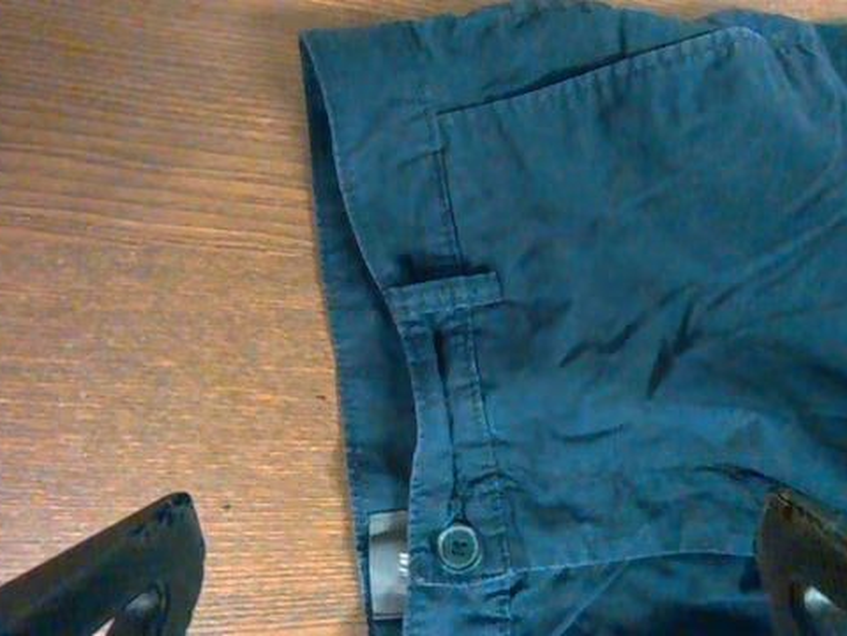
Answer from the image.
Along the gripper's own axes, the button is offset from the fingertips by 1 cm left, 10 cm down and 8 cm forward.
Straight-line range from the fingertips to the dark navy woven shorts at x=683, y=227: 19 cm.
